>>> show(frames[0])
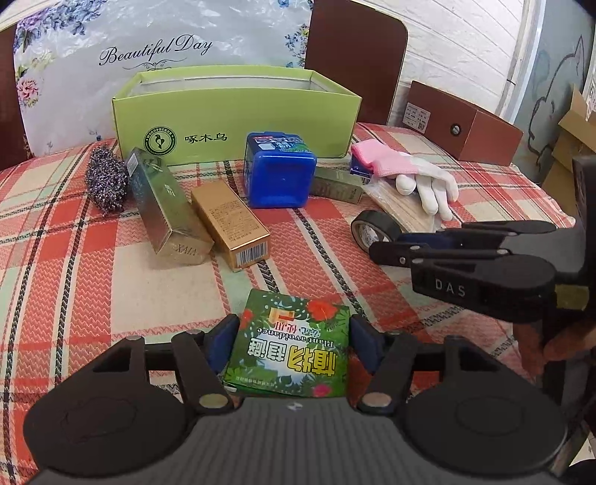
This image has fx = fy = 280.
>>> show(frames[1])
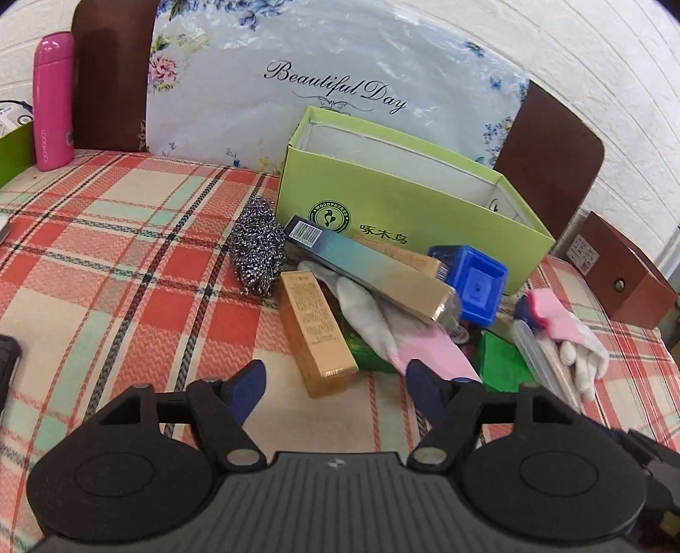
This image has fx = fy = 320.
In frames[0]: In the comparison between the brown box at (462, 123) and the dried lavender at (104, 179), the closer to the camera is the dried lavender.
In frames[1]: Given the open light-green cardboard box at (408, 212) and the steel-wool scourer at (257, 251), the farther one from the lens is the open light-green cardboard box.
